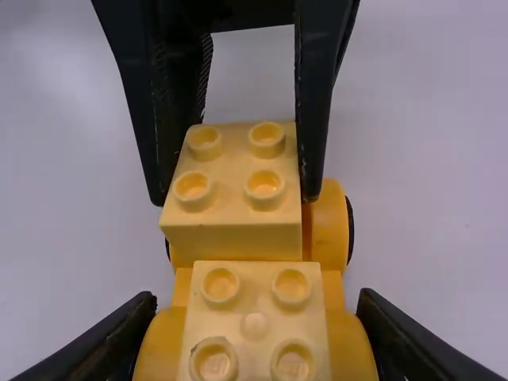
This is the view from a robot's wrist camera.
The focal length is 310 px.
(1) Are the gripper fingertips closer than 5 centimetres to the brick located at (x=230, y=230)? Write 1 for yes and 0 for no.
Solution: 1
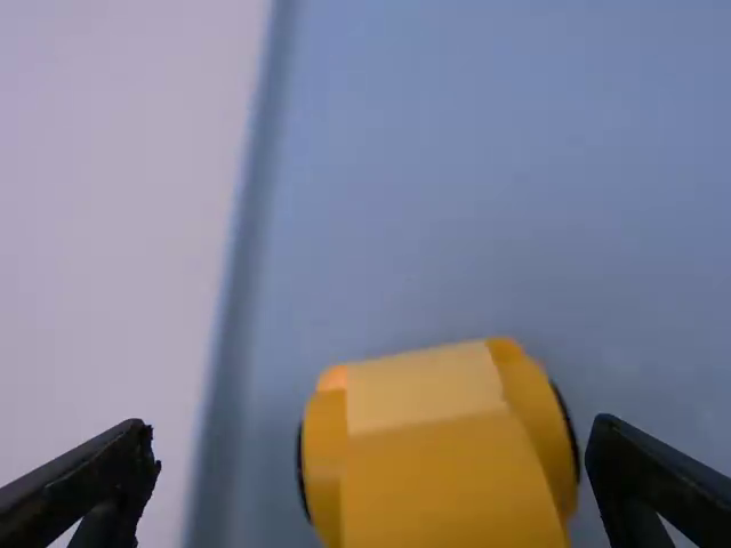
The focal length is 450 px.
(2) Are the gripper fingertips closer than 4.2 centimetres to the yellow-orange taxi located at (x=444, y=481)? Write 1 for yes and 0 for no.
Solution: 1
